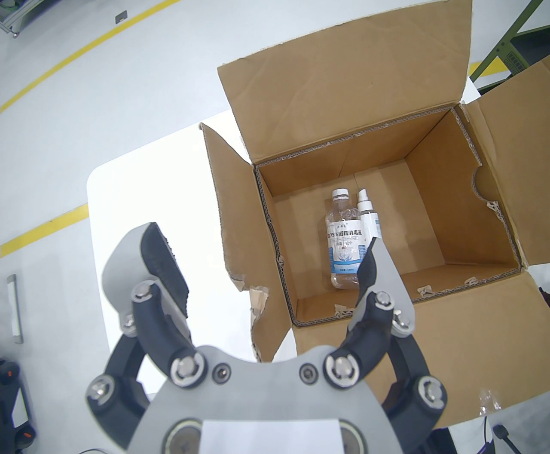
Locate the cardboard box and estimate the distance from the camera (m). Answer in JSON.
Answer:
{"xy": [343, 86], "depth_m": 0.246}

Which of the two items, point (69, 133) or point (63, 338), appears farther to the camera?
point (69, 133)

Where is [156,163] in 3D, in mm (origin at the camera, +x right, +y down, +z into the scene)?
(-285, -166, 516)

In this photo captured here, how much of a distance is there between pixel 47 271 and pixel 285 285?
1.773 meters

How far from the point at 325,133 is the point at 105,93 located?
6.073ft

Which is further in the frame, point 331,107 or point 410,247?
point 410,247

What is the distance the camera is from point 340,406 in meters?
0.052

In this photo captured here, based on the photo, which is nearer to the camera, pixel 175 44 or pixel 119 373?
pixel 119 373

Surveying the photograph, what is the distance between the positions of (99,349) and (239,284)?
4.935 ft

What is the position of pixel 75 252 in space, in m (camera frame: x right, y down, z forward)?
(-1.217, 0.152, 1.234)

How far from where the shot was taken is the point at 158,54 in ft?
4.442

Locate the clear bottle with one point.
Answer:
[343, 241]

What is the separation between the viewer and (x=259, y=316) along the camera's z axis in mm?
161

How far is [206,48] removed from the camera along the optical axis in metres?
1.297

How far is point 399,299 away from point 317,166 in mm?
302

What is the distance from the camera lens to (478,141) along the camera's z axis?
250mm

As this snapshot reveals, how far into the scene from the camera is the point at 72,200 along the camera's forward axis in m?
1.289

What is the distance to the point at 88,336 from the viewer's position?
3.763 ft

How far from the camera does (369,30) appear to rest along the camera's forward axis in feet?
0.692
